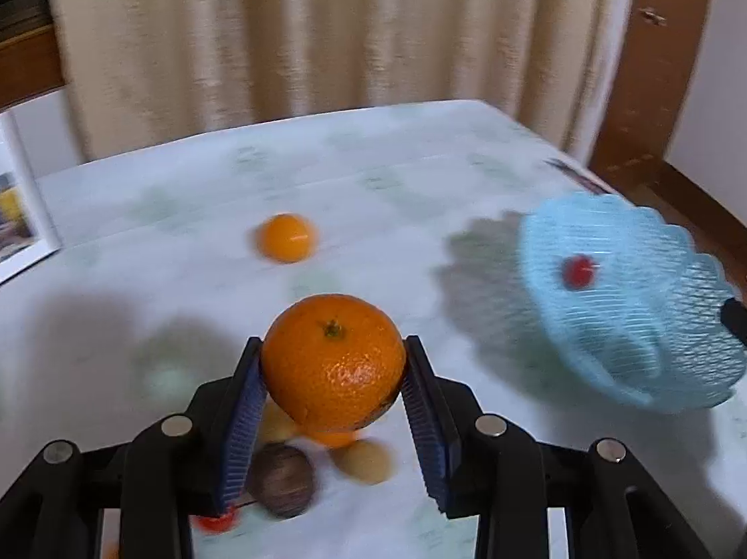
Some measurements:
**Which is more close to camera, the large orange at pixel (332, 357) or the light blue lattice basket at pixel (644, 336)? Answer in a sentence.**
The large orange is in front.

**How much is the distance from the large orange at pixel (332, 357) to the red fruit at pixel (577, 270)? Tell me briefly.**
Around 0.266 meters.

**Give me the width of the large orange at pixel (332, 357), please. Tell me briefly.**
Roughly 0.037 meters.

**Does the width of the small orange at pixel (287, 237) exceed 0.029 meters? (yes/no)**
yes

